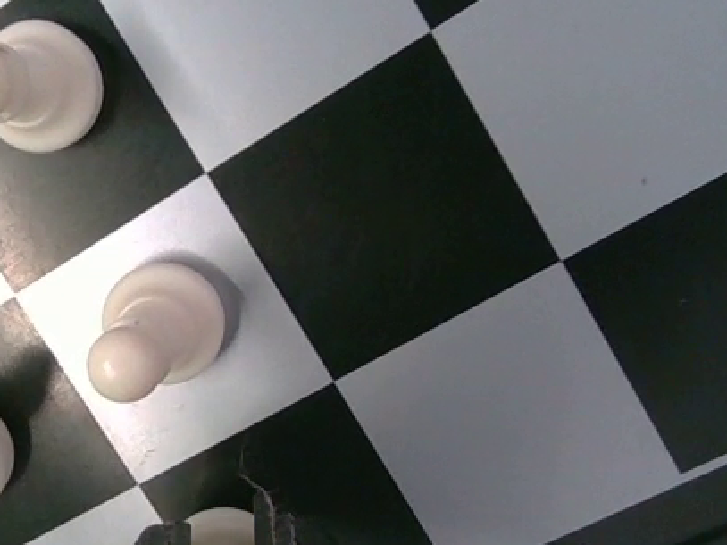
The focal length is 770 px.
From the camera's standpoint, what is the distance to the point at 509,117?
0.10 meters

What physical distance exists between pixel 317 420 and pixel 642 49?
0.06m

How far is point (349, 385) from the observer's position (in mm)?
101

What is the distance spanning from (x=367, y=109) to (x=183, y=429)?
0.05 metres

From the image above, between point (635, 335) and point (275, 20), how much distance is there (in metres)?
0.06

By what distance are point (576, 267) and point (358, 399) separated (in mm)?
31

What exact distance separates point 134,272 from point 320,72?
3.4cm

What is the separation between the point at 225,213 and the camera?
9.7 centimetres

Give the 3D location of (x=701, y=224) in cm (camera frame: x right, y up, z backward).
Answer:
(3.8, 0.6, -9.8)

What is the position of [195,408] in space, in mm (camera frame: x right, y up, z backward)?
(-23, -18, -102)

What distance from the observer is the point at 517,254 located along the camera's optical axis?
9.8 cm

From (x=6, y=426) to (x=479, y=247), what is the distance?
0.227 ft

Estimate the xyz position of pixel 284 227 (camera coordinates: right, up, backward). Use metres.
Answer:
(-0.010, 0.006, -0.097)

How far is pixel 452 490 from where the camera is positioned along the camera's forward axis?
0.10 m

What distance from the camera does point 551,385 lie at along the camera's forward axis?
0.333 feet

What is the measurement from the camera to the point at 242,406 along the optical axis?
0.333 feet

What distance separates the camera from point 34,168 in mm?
95

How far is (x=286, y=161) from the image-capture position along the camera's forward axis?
3.76 inches
